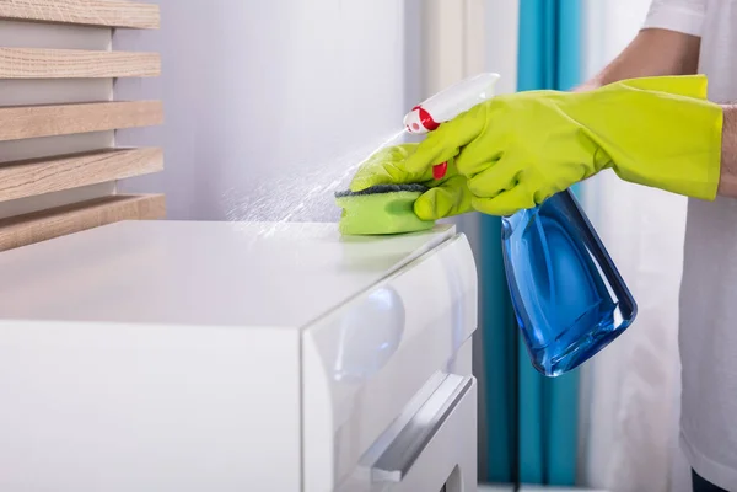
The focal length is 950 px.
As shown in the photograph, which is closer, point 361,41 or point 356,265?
point 356,265

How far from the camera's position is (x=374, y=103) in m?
2.13

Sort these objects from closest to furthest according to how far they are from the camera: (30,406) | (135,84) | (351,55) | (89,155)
(30,406) → (89,155) → (135,84) → (351,55)

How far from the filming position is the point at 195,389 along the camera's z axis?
1.97ft

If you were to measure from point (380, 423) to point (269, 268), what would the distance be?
18 cm

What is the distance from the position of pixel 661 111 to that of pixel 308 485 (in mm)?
557

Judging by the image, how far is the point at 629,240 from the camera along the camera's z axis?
217 centimetres

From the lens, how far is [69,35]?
1.17m

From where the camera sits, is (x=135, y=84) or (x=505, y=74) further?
(x=505, y=74)

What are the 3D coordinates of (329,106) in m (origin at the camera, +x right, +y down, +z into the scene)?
(-0.08, -0.28, 1.89)

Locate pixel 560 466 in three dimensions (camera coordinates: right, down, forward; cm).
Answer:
(46, 53, 228)

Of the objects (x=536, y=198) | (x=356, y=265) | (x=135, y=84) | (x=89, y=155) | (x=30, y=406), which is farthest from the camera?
(x=135, y=84)

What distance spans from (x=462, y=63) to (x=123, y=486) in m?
1.84

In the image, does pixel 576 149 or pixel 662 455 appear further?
pixel 662 455

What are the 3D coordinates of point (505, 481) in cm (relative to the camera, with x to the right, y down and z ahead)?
(34, 58, 235)

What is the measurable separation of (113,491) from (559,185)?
1.76 feet

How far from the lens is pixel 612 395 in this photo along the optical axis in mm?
2227

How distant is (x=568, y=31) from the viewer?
85.9 inches

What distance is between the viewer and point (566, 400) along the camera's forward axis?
2256 millimetres

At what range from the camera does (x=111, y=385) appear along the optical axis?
614 millimetres

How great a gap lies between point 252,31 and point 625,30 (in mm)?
978

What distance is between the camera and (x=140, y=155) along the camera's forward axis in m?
1.26

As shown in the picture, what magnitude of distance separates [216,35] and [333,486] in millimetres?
1046
